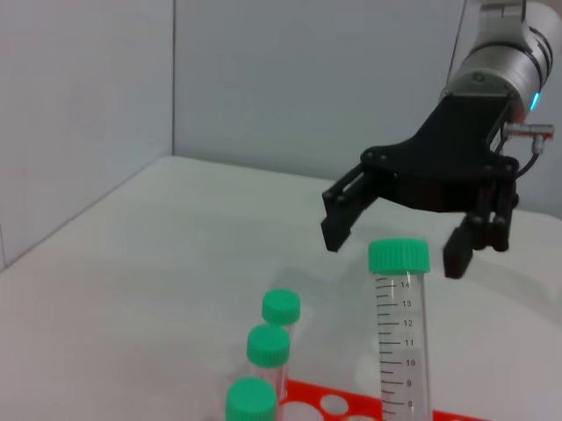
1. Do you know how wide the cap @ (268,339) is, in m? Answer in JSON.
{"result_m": 0.020}
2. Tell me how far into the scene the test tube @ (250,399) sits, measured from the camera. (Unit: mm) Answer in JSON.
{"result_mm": 222}
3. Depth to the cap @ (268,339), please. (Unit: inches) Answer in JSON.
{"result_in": 10.2}
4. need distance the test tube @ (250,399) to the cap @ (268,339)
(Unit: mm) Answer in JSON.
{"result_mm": 40}
